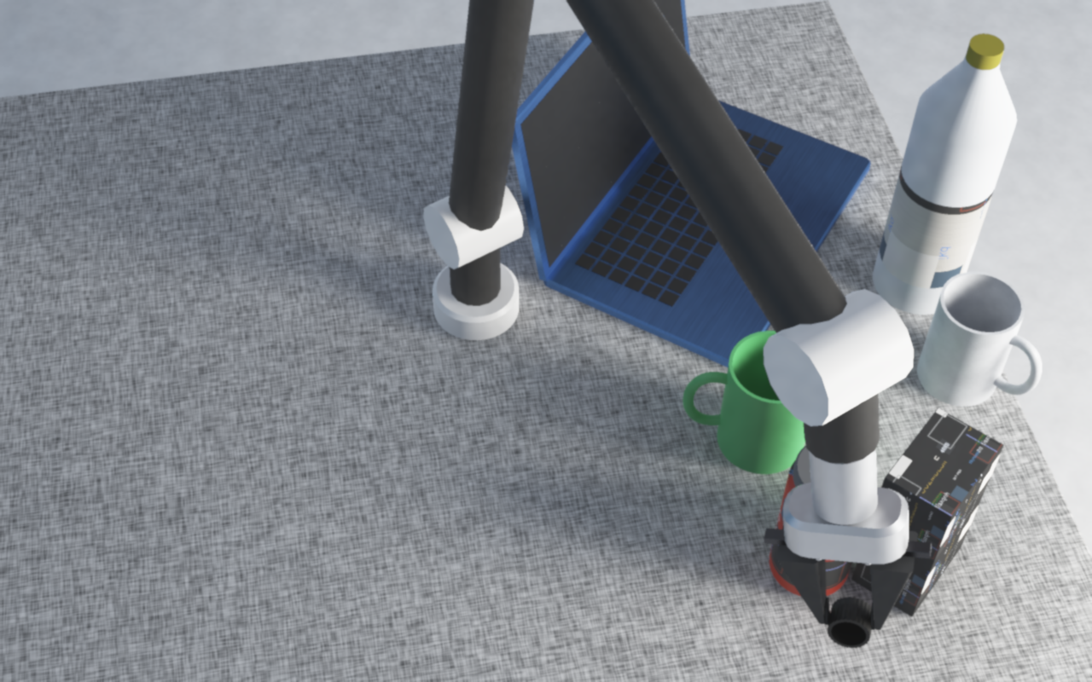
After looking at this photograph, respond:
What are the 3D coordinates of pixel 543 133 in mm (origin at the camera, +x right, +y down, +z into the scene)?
(-2, -197, 1479)

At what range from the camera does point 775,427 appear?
1.381 meters

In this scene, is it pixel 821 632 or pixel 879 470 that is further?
pixel 879 470

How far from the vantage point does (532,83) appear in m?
1.768

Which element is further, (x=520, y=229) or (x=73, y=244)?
(x=73, y=244)

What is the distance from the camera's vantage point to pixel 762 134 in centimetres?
170.4

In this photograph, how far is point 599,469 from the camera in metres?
1.440

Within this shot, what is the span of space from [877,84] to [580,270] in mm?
1498

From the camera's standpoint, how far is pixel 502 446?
1455mm

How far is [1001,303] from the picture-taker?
4.804ft

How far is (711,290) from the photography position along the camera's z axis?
1.562m

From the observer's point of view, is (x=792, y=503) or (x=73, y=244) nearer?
(x=792, y=503)

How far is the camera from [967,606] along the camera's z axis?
135.5 cm

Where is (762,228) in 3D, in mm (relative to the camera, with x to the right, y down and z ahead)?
(138, -71, 995)

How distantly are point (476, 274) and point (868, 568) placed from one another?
45.1 centimetres

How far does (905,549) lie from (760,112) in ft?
2.537

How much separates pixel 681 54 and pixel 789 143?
69.2cm
